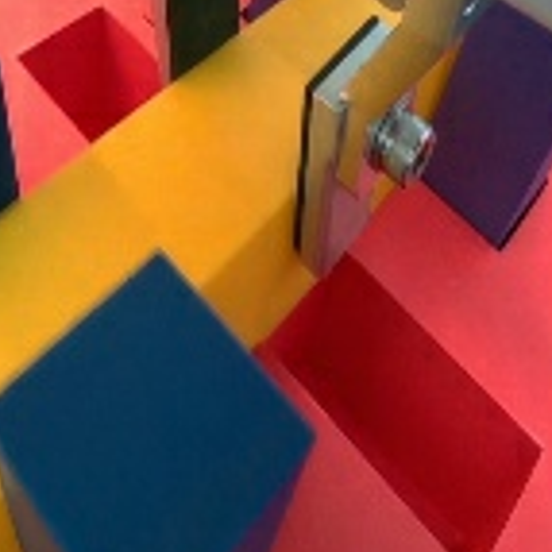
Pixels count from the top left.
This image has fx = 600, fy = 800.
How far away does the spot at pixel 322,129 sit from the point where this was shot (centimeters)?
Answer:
About 11.1 cm
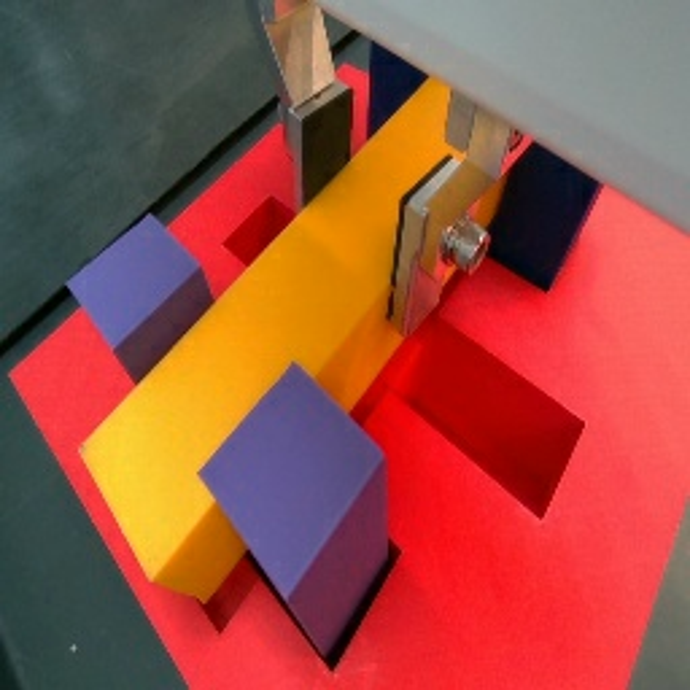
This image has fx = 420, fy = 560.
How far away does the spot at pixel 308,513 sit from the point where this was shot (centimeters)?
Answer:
About 8.8 cm
